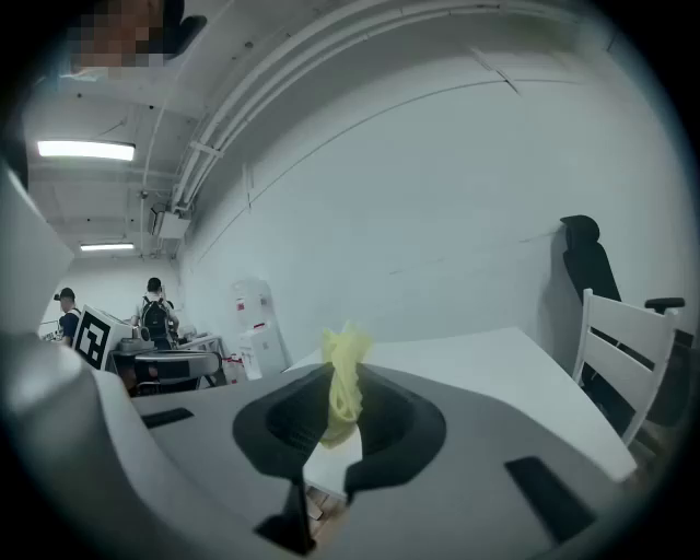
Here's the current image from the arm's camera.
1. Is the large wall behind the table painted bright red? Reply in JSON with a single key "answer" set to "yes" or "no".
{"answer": "no"}
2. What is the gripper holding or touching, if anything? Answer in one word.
Cloth
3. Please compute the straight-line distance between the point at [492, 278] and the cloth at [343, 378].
About 0.923 meters
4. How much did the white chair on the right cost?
The photo can't show what the chair cost.
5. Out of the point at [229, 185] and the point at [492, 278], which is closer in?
The point at [492, 278]
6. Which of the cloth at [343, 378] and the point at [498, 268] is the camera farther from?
The point at [498, 268]
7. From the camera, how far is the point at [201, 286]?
About 2.505 meters
